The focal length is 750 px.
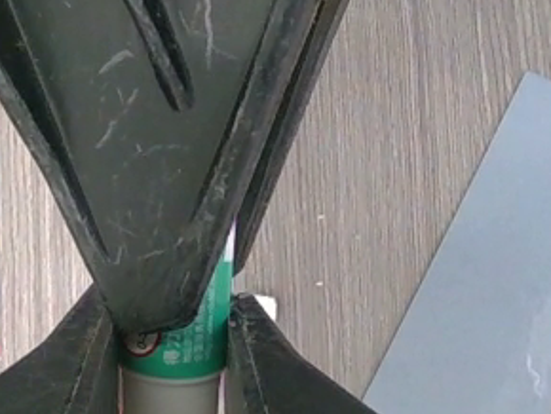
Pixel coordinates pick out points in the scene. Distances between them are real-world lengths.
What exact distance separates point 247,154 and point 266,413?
36mm

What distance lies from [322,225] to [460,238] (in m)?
0.071

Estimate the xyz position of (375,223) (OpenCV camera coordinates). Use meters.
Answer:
(0.050, 0.009, 0.394)

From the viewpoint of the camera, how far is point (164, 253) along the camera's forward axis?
0.108 metres

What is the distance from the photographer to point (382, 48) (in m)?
0.398

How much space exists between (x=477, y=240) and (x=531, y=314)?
0.046 metres

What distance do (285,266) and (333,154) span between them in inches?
2.49

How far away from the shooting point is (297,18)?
0.097 m

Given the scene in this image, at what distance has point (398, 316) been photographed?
39.2 centimetres

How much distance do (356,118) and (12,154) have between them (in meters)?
0.183

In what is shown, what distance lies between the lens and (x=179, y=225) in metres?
0.107

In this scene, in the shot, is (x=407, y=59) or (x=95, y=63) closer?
(x=95, y=63)

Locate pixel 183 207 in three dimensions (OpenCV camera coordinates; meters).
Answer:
(-0.013, 0.000, 0.106)

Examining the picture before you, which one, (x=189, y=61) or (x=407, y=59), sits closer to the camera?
(x=189, y=61)

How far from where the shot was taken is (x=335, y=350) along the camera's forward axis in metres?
0.389

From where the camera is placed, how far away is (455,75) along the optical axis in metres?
0.399

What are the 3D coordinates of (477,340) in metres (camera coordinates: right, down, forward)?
(0.102, 0.068, 0.391)

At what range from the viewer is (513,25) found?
402 millimetres

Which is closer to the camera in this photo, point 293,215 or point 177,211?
point 177,211

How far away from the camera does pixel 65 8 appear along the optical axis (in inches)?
4.04

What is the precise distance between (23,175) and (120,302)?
29.9cm
